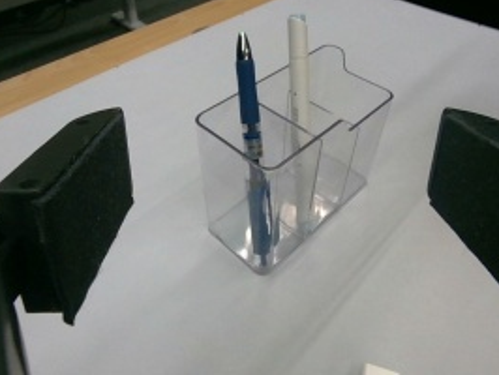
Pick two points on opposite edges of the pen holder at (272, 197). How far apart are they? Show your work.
Physical size ≈ 14.7 cm
Edges: (208, 217), (360, 77)
Size in the image = √((360 - 208)² + (217 - 77)²) = 207 px
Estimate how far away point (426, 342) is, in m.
0.242
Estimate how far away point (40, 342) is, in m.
0.243
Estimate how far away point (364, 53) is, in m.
0.488
